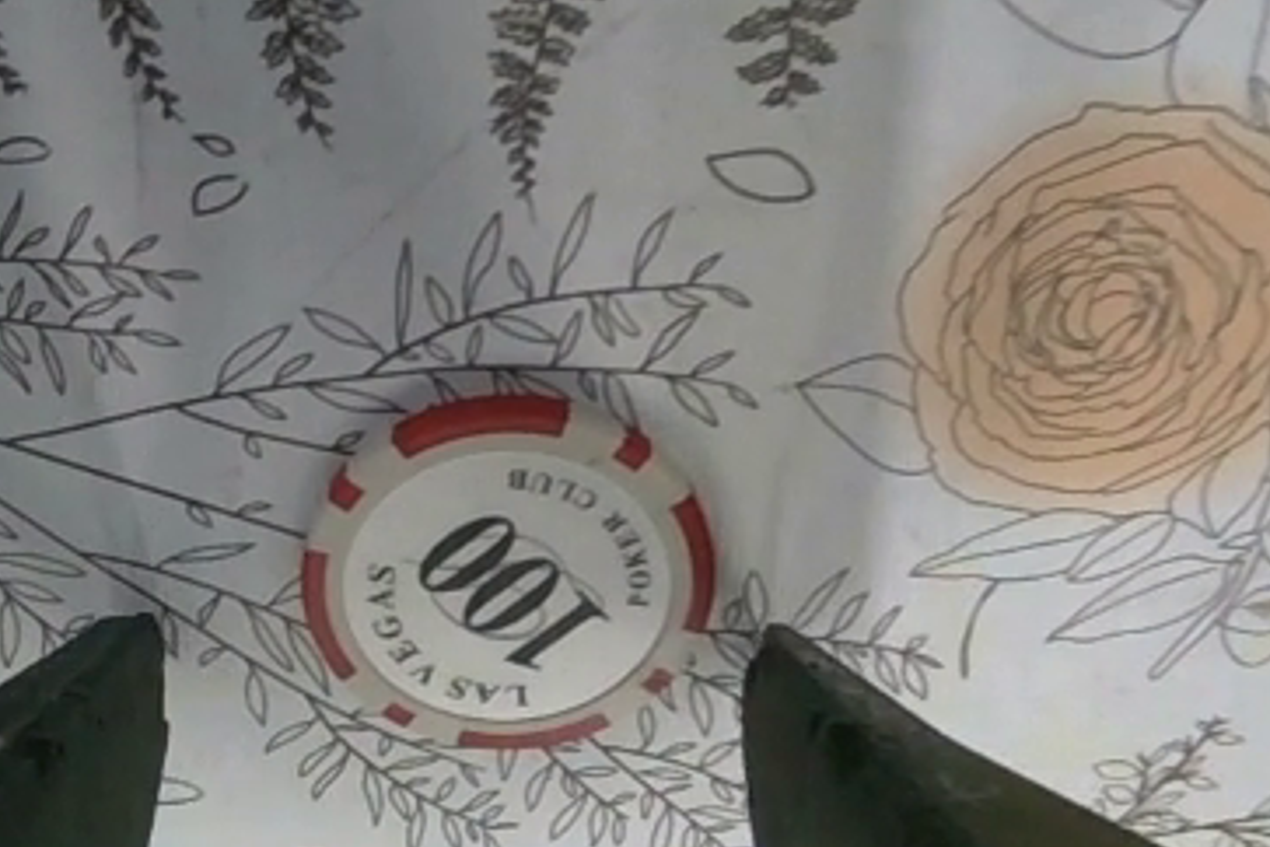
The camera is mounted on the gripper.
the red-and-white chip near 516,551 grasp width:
3.9 cm.
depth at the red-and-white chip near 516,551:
14.8 cm.
